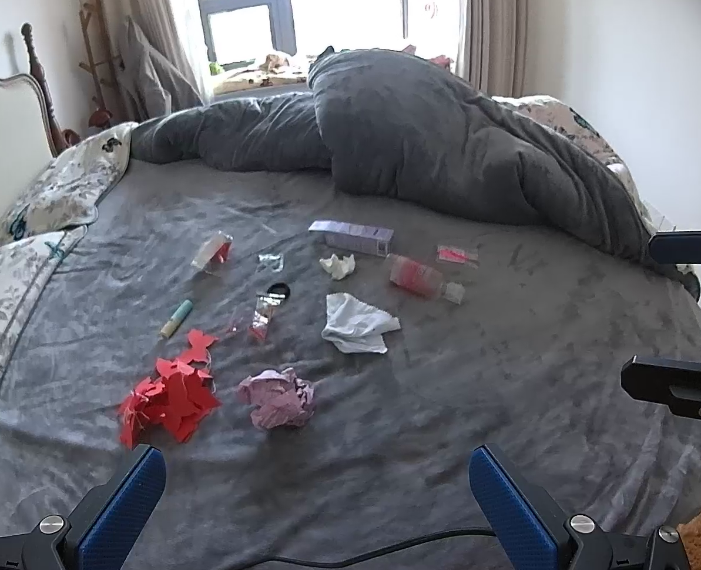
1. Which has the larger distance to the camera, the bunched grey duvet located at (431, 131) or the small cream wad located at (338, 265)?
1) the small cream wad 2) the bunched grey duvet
2
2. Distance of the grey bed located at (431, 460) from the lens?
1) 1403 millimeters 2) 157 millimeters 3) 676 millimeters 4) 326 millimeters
4
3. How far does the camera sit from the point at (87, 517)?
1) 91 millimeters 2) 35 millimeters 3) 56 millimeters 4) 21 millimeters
3
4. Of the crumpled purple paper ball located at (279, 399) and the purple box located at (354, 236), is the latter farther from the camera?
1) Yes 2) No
1
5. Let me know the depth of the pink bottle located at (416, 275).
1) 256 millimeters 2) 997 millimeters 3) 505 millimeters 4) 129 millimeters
3
